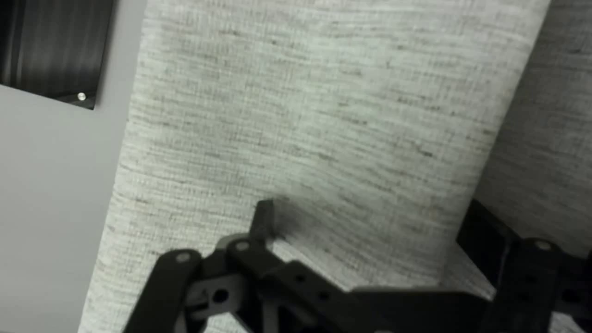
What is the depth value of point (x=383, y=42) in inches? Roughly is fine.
Around 5 inches.
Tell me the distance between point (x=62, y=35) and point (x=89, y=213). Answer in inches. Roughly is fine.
Around 24 inches.
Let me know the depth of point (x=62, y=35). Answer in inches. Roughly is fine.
Around 45 inches.
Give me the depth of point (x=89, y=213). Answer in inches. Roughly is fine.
Around 48 inches.
